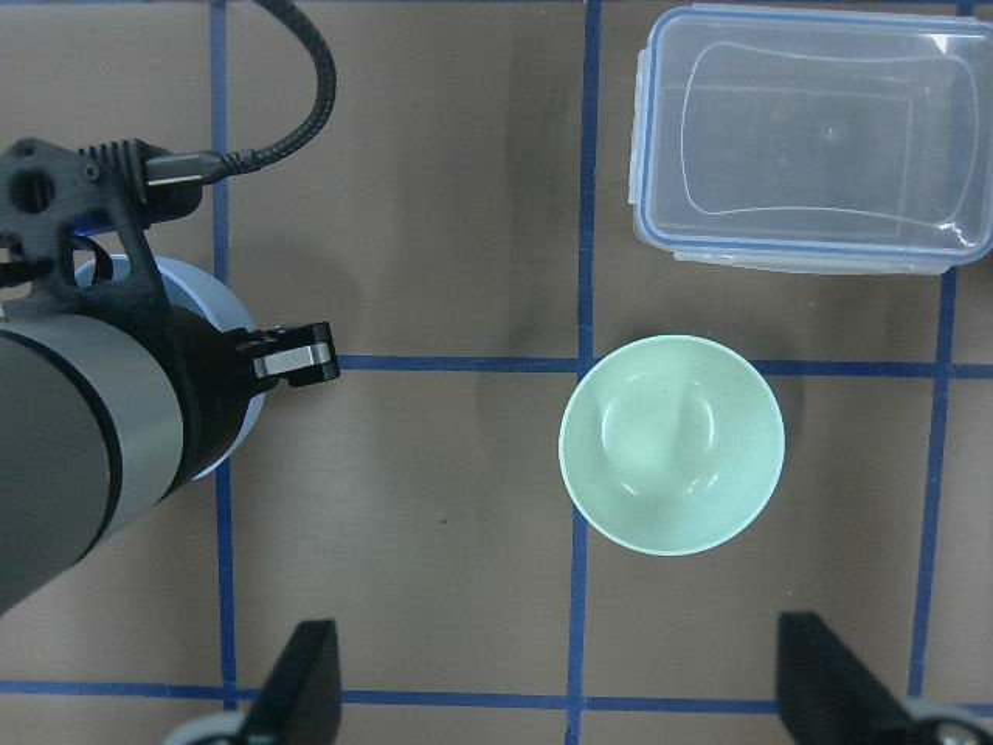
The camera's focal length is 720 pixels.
With the gripper as reference, the green bowl located at (671,438) sits to the right.
The axial distance from the jaws to the green bowl located at (671,438) is 12.4 inches.
